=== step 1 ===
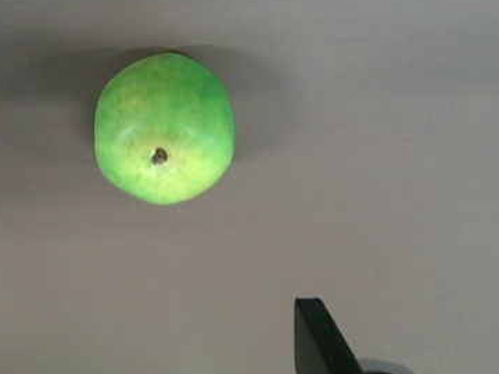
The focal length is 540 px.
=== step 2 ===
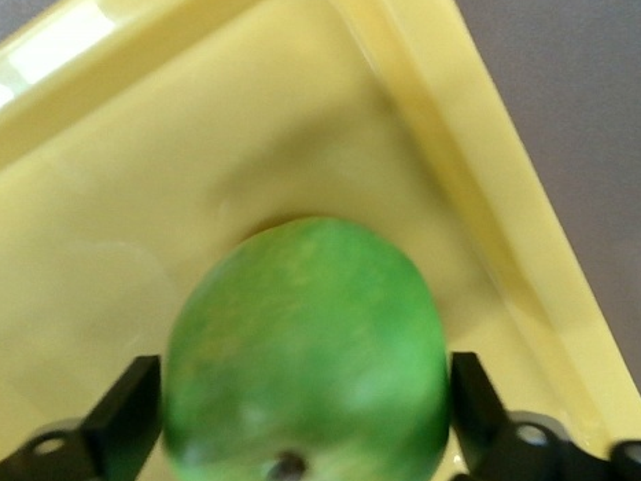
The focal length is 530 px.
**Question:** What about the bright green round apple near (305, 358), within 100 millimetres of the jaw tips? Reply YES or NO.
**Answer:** YES.

